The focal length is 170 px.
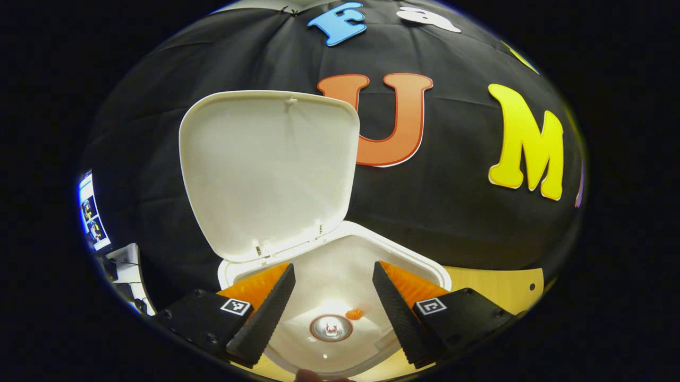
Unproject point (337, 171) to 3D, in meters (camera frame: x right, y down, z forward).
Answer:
(-0.003, -0.035, 0.215)

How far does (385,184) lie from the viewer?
1.362 feet

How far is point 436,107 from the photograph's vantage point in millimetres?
298

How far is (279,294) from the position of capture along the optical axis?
3.77 inches

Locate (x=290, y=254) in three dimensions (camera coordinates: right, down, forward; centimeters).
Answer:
(-6.2, 8.4, 19.3)

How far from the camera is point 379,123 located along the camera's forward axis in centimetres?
38.1

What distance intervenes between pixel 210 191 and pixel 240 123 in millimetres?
69

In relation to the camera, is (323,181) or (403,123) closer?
(323,181)

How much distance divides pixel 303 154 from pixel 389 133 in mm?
289

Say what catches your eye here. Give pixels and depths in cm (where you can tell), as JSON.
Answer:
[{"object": "lid", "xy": [268, 170], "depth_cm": 14.8}, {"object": "pop can", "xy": [331, 327]}, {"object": "bin", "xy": [340, 297]}, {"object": "small orange scrap", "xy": [354, 313]}]

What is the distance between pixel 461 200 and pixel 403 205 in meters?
0.153

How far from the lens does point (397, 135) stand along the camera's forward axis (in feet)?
1.206

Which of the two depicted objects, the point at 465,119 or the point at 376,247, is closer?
the point at 376,247

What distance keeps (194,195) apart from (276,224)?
0.098m

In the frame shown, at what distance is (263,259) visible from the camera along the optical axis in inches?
6.76

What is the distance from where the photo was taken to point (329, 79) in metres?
0.393

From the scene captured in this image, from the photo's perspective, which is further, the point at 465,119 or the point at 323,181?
the point at 465,119

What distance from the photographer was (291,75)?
1.368 ft
